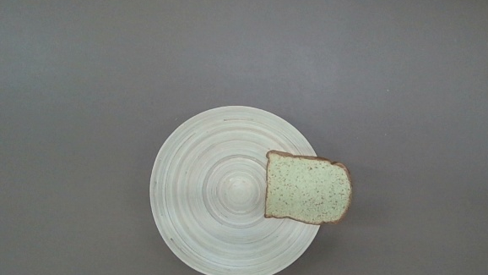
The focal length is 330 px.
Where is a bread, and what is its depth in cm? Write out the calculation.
Pixel: (308, 188)
Edge pixels: (267, 183), (351, 195)
Size in the image = sqrt((351 - 267)^2 + (195 - 183)^2) = 85 px
Real size ≈ 14.0 cm
Distance from the camera = focal length * real size / size in the image = 330 * 14.0 / 85 = 54.4 cm
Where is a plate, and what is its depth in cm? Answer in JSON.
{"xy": [208, 171], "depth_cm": 57.5}
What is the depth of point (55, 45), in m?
0.571
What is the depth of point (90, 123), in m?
0.584
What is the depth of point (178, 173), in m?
0.566
